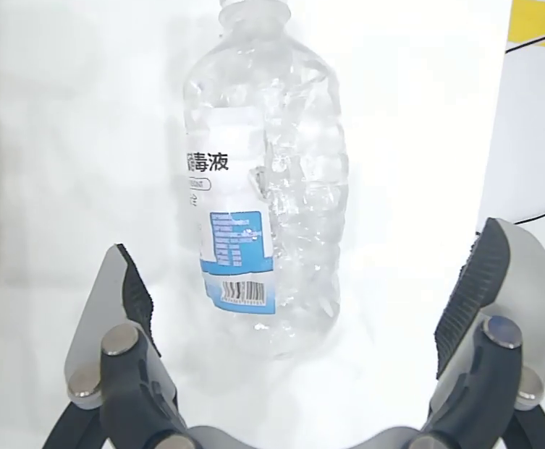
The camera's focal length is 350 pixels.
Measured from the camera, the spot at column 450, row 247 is 8.6 in away.
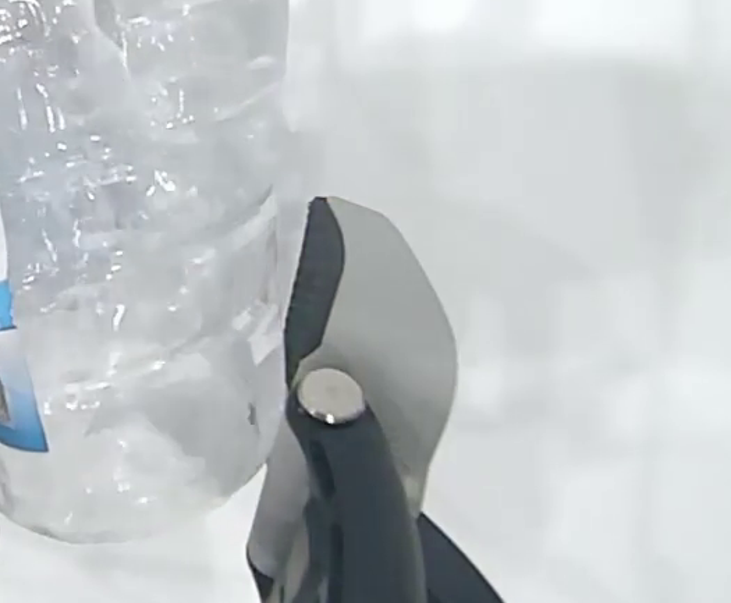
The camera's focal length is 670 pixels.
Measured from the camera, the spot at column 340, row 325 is 3.8 in away.
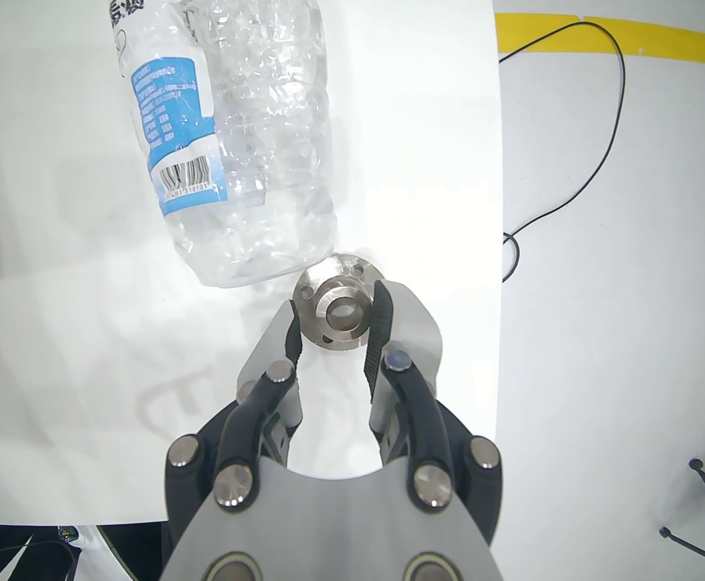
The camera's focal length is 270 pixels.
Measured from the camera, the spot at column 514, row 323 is 31.8 in away.
